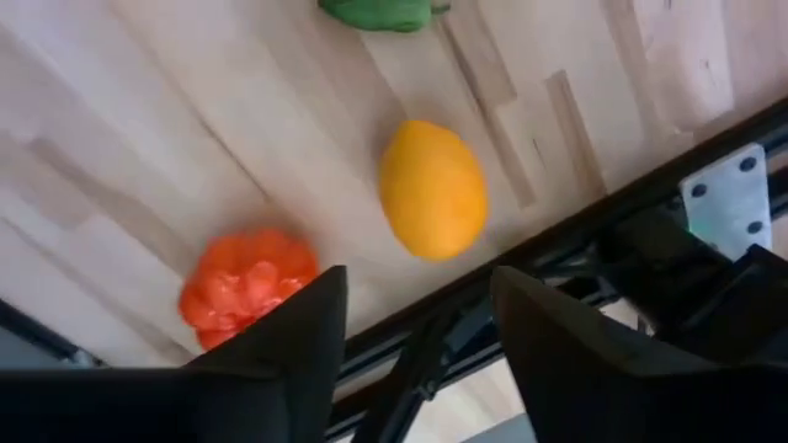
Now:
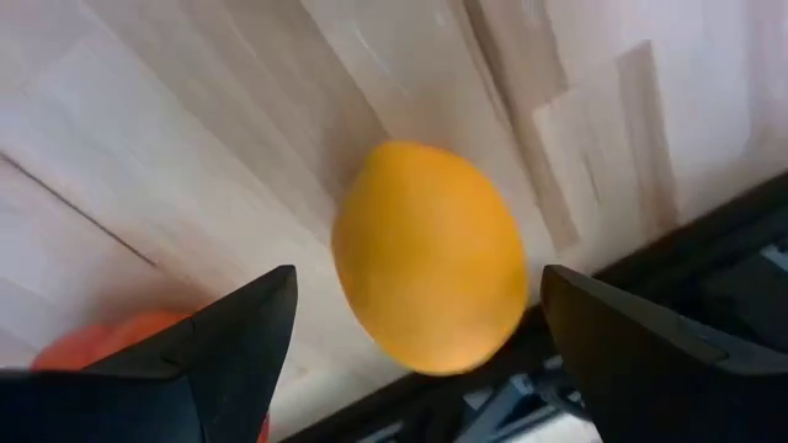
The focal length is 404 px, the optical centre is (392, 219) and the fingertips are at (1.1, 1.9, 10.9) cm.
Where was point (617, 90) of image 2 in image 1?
[548, 99]
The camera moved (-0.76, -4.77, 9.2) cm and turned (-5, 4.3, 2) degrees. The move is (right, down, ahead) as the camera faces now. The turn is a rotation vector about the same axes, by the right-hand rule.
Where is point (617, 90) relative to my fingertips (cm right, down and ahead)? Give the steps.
In image 1: (548, 99)
Lens distortion: small
Without the rotation = (548, 99) rotated by (5, -4.3, -2) degrees = (513, 58)
Parallax in x = 513 − 617 = -104 px
Pixels from centre = 513 − 392 = 121 px
Depth = (focal length × move right − pixels from centre × move ahead) / parallax = (404 × (-0.76) − 121 × 9.2) / (-104) = (-307.04 − 1113.2) / (-104) = -1420.24 / (-104) = 13.7 cm
Right of the camera = (x − centre x) × depth / focal length = (617 − 392) × 13.7 / 404 = 7.6 cm
Down from the camera = (y − centre y) × depth / focal length = (90 − 219) × 13.7 / 404 = -4.4 cm
From the fingertips = (right, down, depth) − fingertips = (7.6, -4.4, 13.7) − (1.1, 1.9, 10.9) = (6.5, -6.3, 2.8) cm
Would the fingertips close on that exact spot? no
